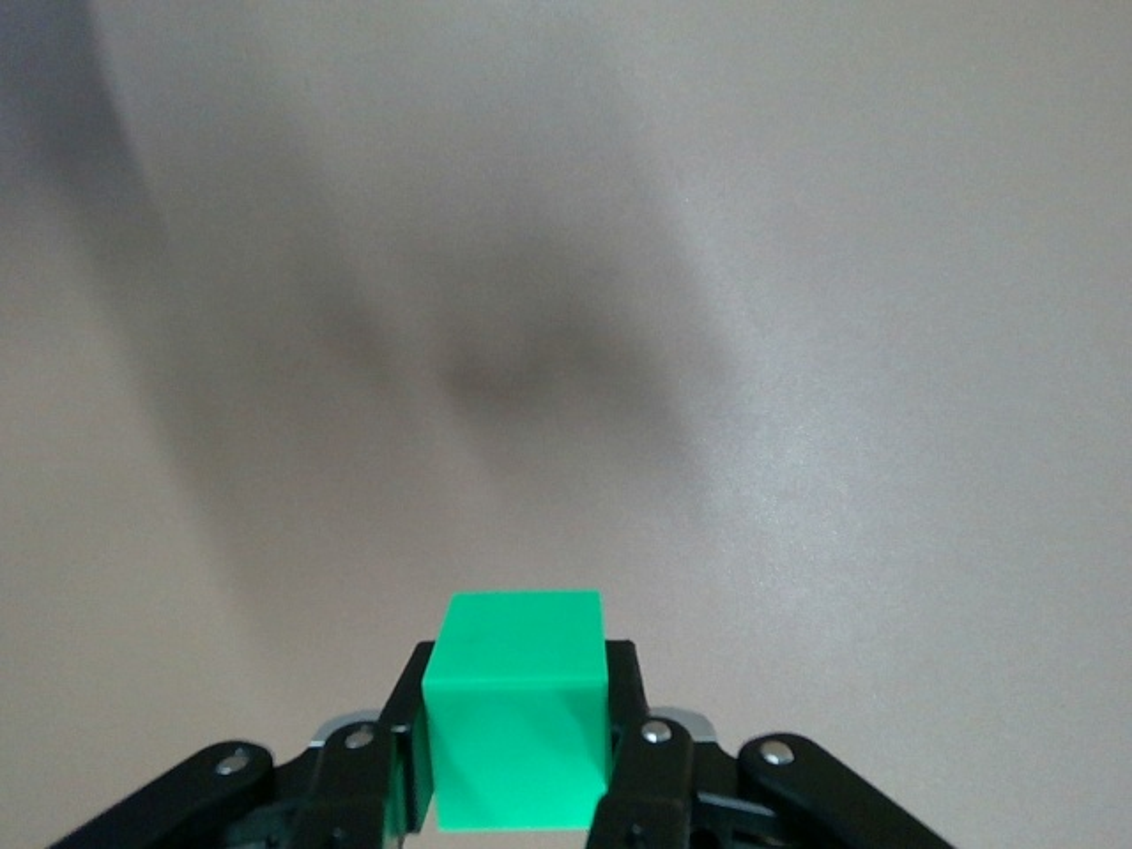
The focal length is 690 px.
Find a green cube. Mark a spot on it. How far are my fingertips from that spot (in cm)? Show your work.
Where the fingertips would meet: at (525, 676), depth: about 16.4 cm
Green cube: at (517, 676), depth: about 12.5 cm
Forward = object depth - fingertip depth = 12.5 - 16.4 = -3.9 cm
Right of the fingertips: about 0.1 cm
Down from the fingertips: about -1.4 cm
Straight-line distance = sqrt(forward^2 + right^2 + down^2) = sqrt((-3.9)^2 + 0.1^2 + (-1.4)^2) = 4.1 cm
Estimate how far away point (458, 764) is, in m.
0.127
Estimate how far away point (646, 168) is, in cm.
29.8
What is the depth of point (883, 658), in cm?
30.4
